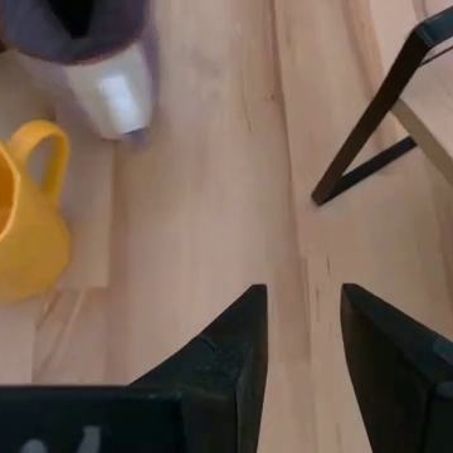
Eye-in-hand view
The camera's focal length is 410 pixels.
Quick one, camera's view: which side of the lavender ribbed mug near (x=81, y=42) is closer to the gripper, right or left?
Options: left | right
right
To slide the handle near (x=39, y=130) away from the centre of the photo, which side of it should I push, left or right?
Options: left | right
right
